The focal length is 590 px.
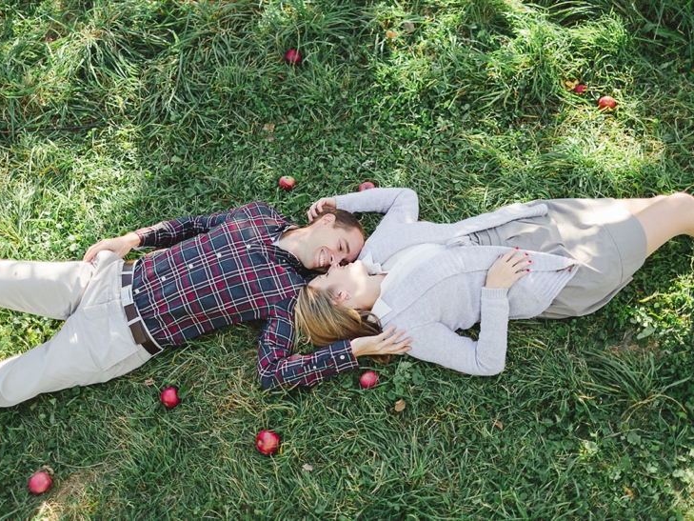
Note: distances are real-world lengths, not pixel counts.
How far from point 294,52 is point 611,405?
12.2ft

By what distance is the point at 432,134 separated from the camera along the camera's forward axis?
16.4 feet

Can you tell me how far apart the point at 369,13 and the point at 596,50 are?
76.4 inches

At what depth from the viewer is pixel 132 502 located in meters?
3.97

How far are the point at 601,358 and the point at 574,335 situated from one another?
9.2 inches

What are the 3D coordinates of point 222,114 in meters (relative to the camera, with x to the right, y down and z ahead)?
(-1.08, -1.26, 5.09)

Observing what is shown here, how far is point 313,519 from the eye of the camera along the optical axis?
3.87 metres

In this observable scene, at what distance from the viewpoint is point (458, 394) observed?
416cm

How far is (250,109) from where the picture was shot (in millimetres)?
5101

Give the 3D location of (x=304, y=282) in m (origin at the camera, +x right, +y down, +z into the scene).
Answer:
(-0.31, 0.16, 4.24)

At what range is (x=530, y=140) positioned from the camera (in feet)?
16.1

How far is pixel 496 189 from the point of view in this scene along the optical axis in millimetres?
4797

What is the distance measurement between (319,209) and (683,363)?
282 cm

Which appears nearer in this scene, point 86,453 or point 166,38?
point 86,453

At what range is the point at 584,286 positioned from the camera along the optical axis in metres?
3.99

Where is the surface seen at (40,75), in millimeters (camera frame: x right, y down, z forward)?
(-2686, -1618, 5147)

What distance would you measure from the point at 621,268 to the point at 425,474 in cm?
190

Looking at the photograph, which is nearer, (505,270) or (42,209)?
(505,270)

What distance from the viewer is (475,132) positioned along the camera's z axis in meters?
4.95

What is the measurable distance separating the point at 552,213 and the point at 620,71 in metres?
1.68

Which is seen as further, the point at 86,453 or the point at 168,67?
the point at 168,67
